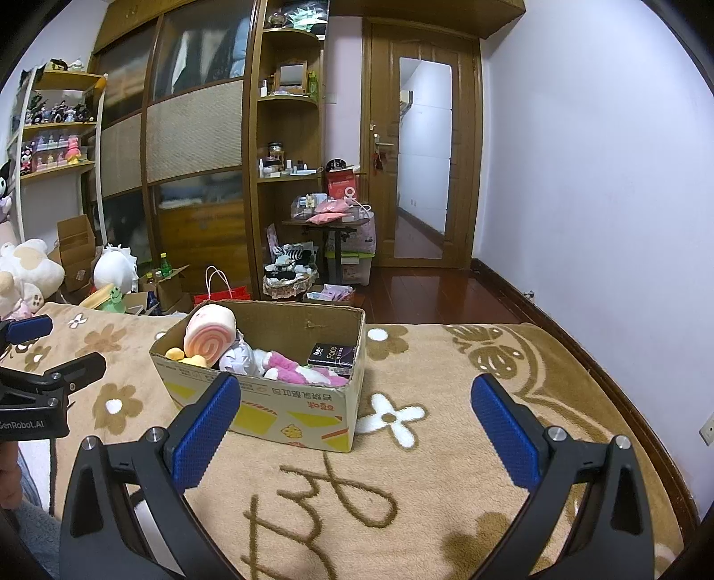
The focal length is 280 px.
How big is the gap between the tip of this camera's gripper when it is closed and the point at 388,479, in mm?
191

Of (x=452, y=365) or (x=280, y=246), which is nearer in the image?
(x=452, y=365)

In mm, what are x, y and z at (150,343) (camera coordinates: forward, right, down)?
(437, -416, 96)

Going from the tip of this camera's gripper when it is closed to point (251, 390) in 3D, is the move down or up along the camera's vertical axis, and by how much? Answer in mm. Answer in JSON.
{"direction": "down", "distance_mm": 54}

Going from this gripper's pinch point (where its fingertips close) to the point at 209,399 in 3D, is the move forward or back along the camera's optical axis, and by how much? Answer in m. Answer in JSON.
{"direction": "back", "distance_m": 0.048}

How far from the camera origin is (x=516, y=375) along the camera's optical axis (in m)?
0.37

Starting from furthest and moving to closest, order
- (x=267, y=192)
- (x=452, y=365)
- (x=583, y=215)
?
(x=267, y=192)
(x=583, y=215)
(x=452, y=365)

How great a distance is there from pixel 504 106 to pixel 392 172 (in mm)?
989

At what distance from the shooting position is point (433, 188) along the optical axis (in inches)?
74.98

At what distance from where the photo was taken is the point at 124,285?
872mm

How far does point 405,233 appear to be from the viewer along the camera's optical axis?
2064 millimetres

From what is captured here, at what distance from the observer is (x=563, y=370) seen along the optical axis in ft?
1.26

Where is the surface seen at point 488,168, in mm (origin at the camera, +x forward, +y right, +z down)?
(1786, 1016, -979)

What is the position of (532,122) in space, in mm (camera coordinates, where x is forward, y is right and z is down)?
(1139, 1045, -1033)

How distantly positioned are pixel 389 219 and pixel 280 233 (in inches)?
31.98

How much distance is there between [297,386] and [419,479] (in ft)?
0.53

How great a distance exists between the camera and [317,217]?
1184mm

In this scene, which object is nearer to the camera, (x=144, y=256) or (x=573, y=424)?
(x=573, y=424)

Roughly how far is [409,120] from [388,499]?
83.24 inches

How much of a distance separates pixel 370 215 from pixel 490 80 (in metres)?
1.52

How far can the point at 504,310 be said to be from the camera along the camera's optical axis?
157.3 centimetres

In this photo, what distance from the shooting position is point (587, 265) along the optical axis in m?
0.92

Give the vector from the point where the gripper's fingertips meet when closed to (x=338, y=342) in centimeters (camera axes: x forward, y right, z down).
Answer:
(24.4, -2.6, 2.8)

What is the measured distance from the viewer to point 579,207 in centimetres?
93.3

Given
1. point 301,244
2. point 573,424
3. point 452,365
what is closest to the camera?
point 573,424

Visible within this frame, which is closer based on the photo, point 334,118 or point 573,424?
point 573,424

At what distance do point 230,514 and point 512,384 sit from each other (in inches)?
15.81
